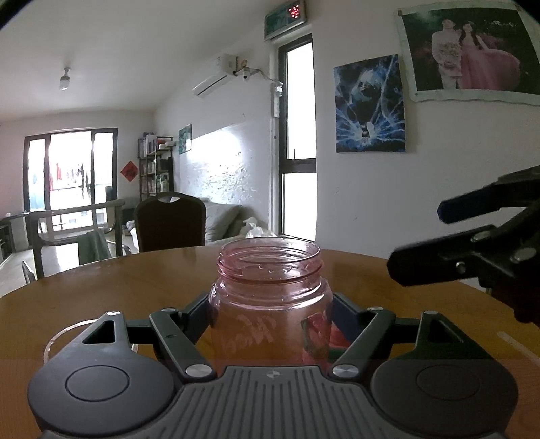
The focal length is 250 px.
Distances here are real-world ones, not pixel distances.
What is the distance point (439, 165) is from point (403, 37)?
3.207 ft

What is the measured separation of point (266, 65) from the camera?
218.8cm

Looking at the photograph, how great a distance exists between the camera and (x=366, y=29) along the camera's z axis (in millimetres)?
1387

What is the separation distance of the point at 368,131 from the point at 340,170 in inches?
14.46

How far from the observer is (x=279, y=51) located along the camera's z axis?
2184 mm

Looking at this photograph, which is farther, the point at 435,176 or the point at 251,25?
the point at 251,25

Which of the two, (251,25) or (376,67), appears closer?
(376,67)

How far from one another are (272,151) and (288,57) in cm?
109.9

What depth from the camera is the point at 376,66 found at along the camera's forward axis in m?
1.432

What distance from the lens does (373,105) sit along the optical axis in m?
1.532

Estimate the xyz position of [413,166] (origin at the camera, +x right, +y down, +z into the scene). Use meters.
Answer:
(0.897, -0.437, 1.400)

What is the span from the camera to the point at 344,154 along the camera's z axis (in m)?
1.763

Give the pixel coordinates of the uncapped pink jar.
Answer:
(270,290)

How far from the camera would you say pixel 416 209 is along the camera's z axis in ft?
4.701

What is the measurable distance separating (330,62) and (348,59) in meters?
0.173

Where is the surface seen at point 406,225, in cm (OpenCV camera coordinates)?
(87.3, -6.5, 150.4)

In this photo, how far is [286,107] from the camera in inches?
88.95
